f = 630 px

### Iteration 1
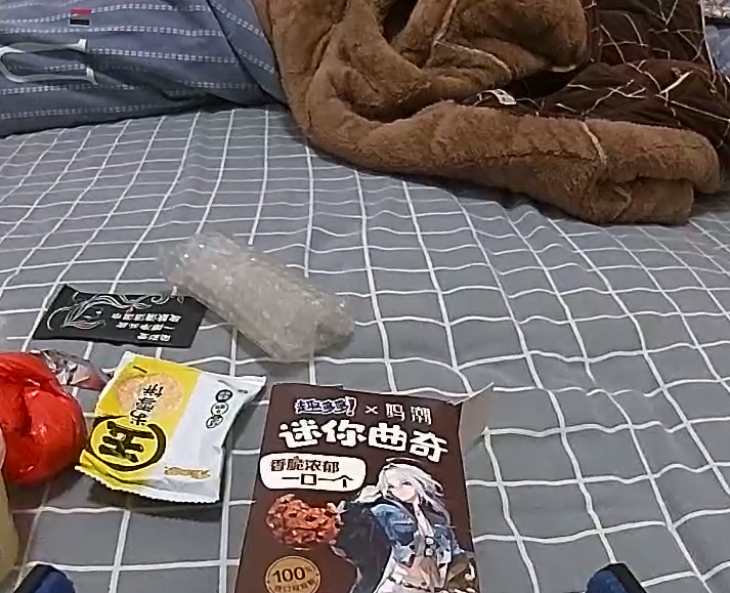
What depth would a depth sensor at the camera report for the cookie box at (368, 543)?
Roughly 0.225 m from the viewpoint.
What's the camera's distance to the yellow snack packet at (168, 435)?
0.316 m.

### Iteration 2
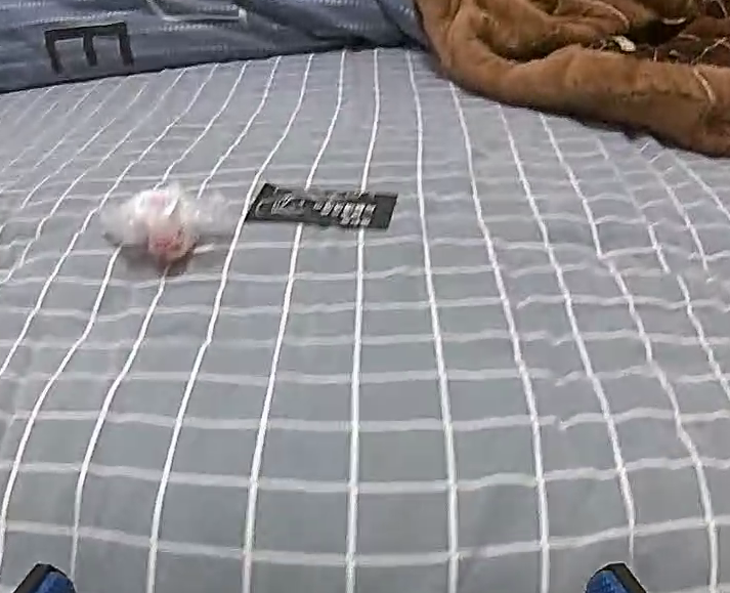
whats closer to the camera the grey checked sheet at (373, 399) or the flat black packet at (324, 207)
That would be the grey checked sheet.
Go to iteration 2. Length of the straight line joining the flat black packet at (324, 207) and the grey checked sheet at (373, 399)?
0.226 m

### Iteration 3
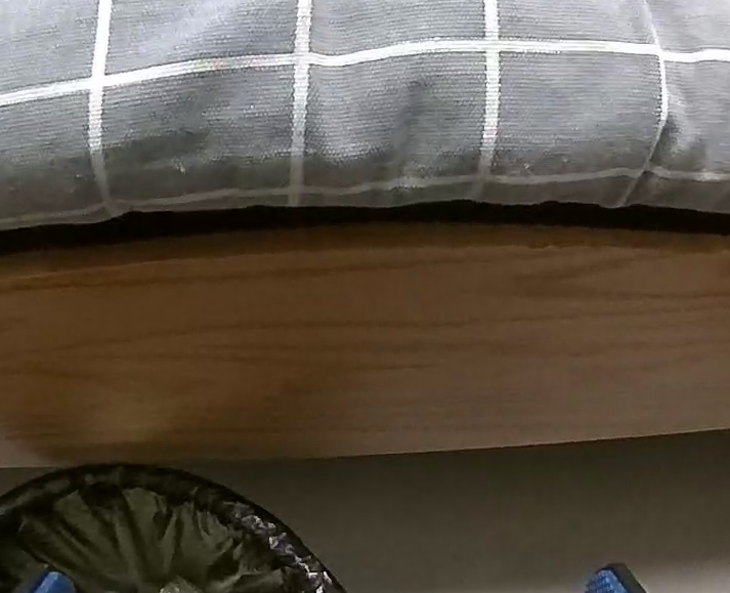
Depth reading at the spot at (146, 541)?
Around 0.370 m.
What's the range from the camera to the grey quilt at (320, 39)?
0.145 m.
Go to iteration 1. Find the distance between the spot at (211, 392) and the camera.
0.344 m.
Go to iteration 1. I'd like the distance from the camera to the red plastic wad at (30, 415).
It's 0.286 m away.
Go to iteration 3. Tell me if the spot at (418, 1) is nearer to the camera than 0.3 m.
yes
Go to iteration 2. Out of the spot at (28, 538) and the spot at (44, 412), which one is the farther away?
The farther one is the spot at (44, 412).
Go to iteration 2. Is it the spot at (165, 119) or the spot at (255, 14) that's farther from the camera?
It would be the spot at (255, 14).
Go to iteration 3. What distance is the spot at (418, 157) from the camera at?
Looks like 0.159 m.
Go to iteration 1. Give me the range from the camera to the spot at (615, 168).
Somewhere near 0.590 m.
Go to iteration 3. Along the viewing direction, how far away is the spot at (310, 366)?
Roughly 0.260 m from the viewpoint.
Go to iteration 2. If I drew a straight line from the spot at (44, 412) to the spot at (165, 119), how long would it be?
Roughly 0.525 m.
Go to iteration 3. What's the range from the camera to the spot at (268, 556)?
0.304 m, roughly.
